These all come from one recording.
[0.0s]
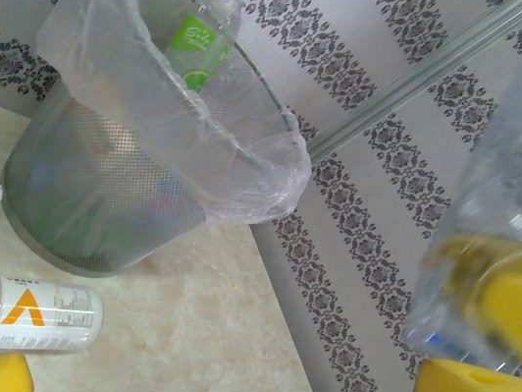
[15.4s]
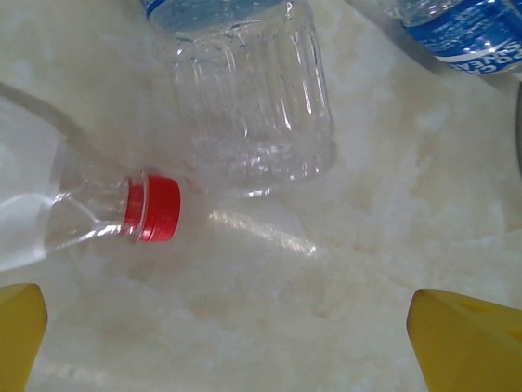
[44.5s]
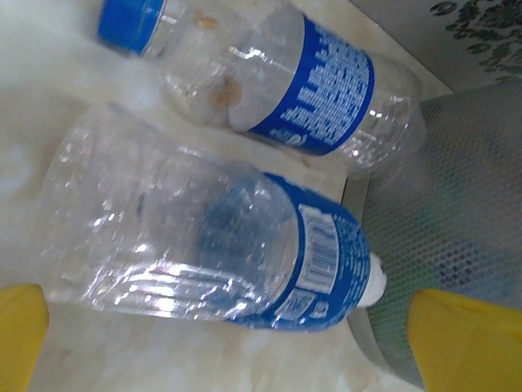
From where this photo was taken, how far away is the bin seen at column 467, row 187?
18.0 cm

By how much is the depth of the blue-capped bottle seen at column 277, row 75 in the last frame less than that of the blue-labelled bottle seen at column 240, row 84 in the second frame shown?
4.2 cm

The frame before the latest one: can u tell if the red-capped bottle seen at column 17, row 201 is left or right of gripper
Left

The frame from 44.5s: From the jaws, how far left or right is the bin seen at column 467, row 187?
Right: 12.0 cm

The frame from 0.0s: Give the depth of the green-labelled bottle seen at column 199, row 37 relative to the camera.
42.8 cm

